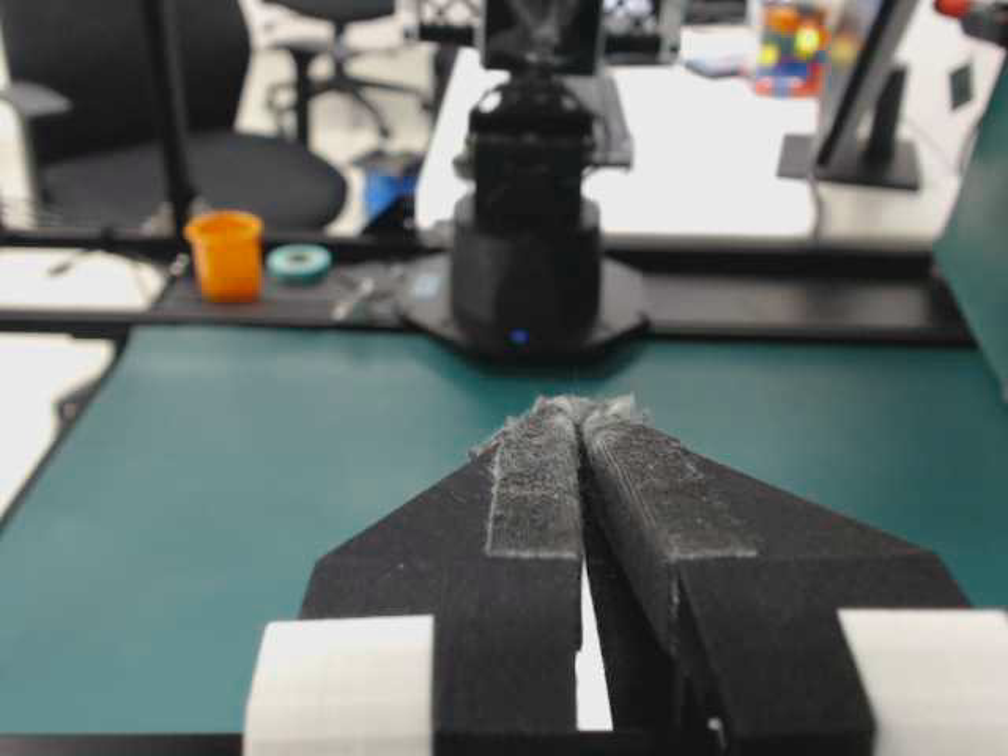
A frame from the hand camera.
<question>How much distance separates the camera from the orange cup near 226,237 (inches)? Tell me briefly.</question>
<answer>In camera coordinates, the orange cup near 226,237 has a depth of 32.4 inches.</answer>
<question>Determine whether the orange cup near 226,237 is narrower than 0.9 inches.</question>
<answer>Nope</answer>
